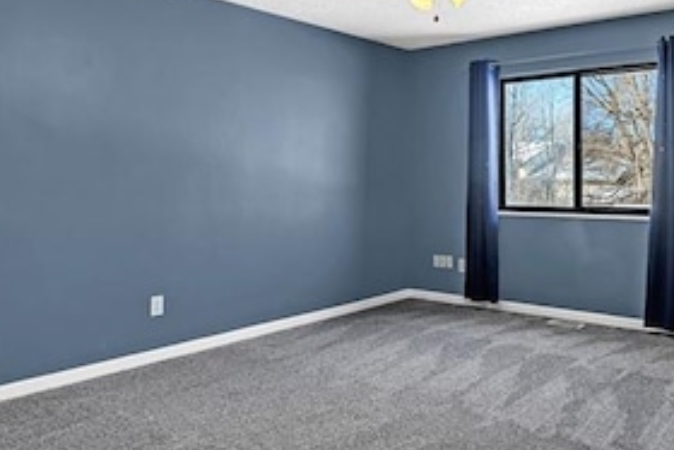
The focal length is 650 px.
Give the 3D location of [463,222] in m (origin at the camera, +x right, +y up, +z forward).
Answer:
(1.16, 0.03, 5.69)

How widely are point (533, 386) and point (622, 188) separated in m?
2.06

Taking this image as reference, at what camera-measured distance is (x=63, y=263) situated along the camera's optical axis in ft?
13.4

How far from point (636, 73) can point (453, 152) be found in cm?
176

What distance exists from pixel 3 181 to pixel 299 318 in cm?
222

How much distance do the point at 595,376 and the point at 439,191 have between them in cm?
265

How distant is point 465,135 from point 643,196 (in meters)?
1.67

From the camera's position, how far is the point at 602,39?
4.61 meters

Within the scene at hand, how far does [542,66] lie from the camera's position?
5.07 metres

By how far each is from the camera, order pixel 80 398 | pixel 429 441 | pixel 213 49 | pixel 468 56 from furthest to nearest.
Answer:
pixel 468 56, pixel 213 49, pixel 80 398, pixel 429 441

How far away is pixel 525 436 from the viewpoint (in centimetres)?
283

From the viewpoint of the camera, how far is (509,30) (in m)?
5.06

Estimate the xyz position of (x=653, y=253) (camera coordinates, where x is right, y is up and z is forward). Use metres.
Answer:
(2.26, -0.21, 4.29)

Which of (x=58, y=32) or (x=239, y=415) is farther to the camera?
(x=58, y=32)

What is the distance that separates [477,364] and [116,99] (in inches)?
106

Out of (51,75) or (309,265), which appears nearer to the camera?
(51,75)

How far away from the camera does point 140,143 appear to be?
4.35 metres

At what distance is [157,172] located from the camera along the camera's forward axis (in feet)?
14.5

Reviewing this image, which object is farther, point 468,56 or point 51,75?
point 468,56

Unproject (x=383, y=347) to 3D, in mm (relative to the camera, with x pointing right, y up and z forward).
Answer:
(357, -802, 4421)

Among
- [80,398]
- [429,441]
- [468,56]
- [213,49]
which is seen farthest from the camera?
[468,56]

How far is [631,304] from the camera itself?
15.0ft

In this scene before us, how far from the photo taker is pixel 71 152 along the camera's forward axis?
4.07 meters
